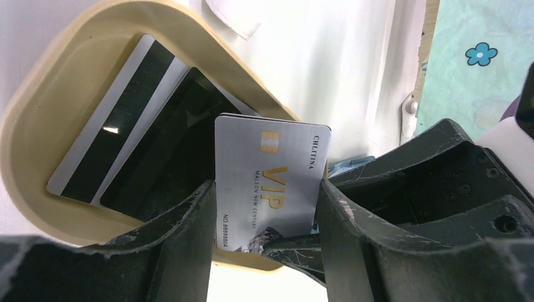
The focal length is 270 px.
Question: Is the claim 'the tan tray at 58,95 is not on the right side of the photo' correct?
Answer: yes

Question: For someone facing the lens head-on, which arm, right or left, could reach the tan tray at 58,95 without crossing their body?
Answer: right

